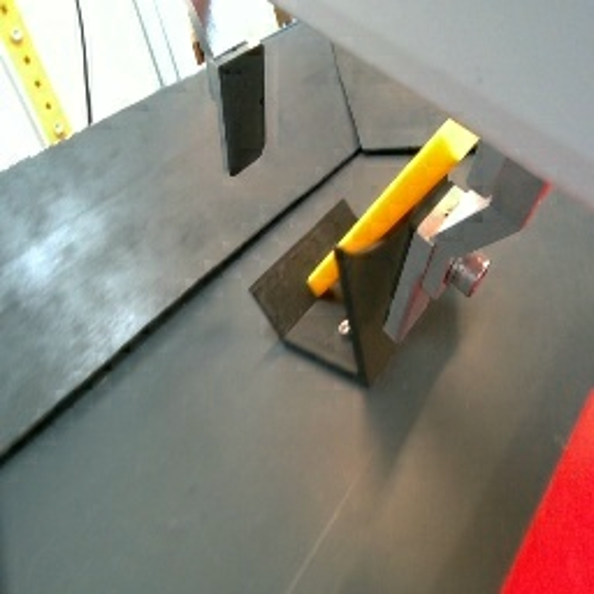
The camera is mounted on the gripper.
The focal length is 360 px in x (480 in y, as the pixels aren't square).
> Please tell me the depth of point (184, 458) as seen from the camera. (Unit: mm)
236 millimeters
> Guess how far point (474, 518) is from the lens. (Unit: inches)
6.2 inches
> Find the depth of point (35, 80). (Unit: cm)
42.9 centimeters
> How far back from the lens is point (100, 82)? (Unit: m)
0.507 meters
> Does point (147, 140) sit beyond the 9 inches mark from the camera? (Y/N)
Y
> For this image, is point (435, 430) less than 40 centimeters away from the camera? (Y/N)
Y
